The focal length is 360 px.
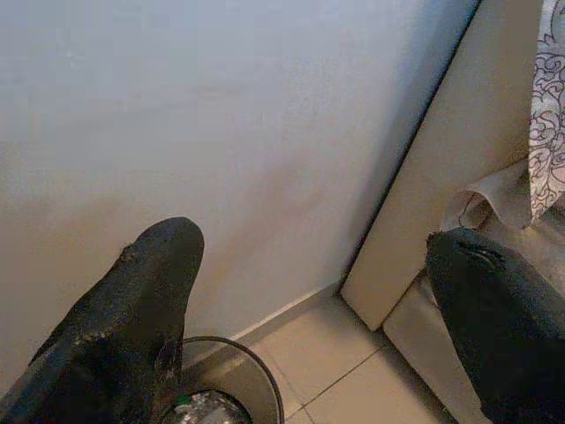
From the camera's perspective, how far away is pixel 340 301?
0.971 m

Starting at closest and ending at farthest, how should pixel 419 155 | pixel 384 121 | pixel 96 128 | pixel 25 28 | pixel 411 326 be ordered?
pixel 25 28
pixel 96 128
pixel 384 121
pixel 419 155
pixel 411 326

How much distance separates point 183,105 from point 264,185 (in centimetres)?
17.6

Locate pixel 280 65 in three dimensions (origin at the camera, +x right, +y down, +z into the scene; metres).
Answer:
(-0.005, -0.142, 0.346)

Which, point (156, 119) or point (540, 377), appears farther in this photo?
point (156, 119)

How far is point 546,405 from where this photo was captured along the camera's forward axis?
0.197 ft

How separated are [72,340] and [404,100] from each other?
0.545 m

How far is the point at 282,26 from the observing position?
1.035 feet

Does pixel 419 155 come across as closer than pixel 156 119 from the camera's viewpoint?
No

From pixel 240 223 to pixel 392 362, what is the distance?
635 mm

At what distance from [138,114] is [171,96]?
0.031 m

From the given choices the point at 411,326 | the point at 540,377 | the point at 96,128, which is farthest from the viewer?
the point at 411,326

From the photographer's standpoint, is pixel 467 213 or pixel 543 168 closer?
pixel 543 168

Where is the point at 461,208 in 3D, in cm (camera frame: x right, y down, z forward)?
(26.9, -0.7, 54.8)

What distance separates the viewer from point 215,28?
278 millimetres

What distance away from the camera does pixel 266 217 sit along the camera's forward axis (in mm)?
521

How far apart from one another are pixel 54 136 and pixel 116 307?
0.828 ft

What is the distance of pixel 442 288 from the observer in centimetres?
9.1

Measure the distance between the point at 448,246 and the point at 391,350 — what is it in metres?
0.923

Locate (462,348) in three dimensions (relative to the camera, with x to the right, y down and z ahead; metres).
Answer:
(0.040, 0.031, 0.082)

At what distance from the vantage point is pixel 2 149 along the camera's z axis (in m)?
0.245

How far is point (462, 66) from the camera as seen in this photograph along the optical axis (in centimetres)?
49.5

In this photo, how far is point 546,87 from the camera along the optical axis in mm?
383
